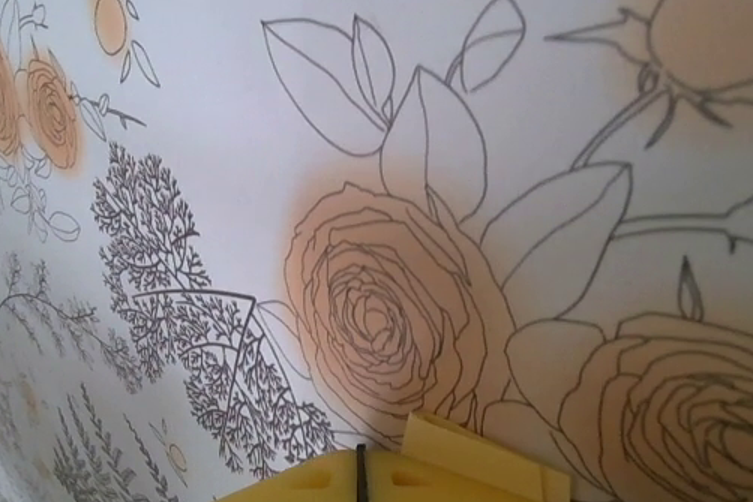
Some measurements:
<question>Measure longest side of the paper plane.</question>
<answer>0.9 in</answer>
